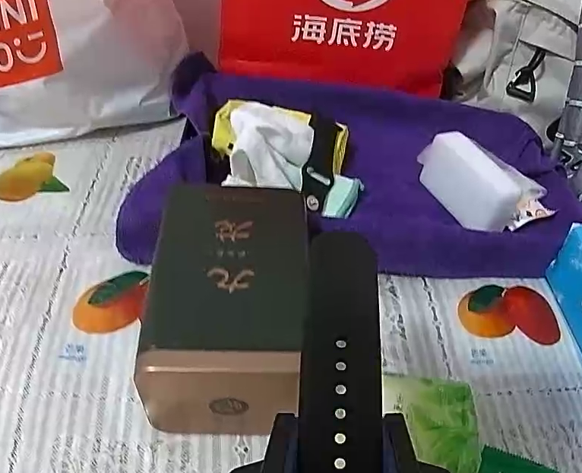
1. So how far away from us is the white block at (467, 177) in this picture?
0.337 m.
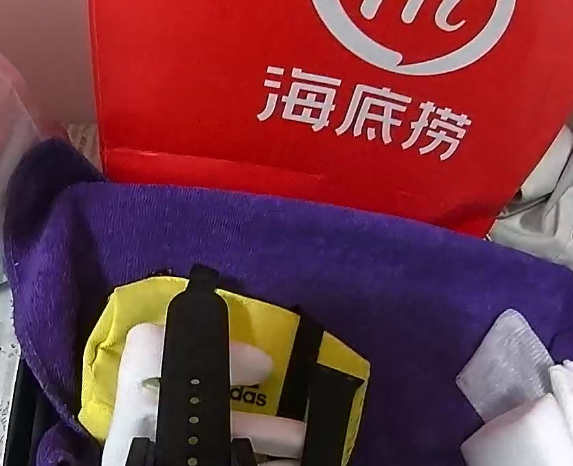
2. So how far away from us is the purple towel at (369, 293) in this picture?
0.217 m.
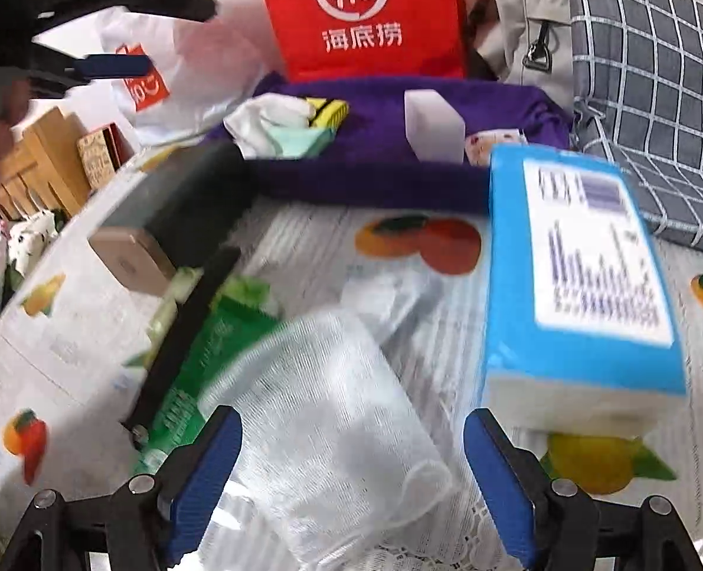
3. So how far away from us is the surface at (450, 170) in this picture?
0.233 m.
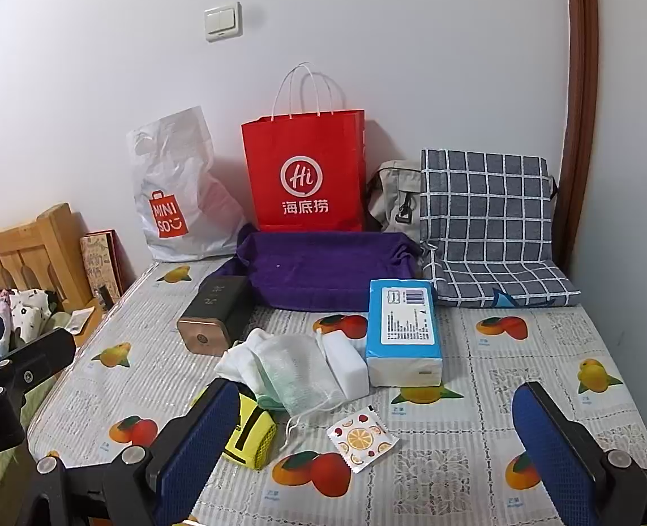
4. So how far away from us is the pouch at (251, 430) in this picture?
0.346 m.
